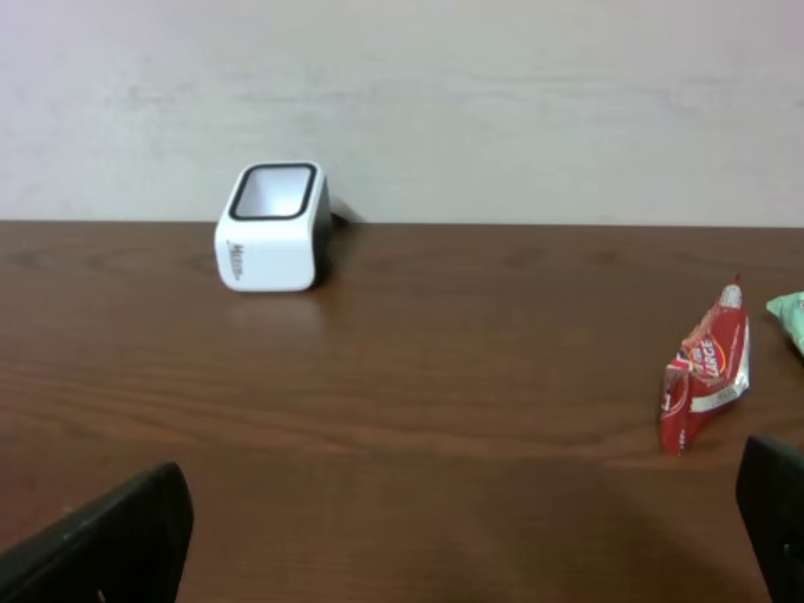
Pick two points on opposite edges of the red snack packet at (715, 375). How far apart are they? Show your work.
Physical span ≈ 4.7 cm
Opposite edges: (680, 348), (739, 394)
Span in the image = √((739 − 680)² + (394 − 348)²) = 75 px
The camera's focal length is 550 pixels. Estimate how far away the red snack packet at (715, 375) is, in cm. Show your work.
Depth = focal length × physical span / span in the image = 550 × 4.7 / 75 = 34.5 cm
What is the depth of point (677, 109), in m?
0.527
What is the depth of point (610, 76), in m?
0.517
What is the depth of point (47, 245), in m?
0.602
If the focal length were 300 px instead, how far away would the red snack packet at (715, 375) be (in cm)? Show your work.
Depth = focal length × physical span / span in the image = 300 × 4.7 / 75 = 18.8 cm
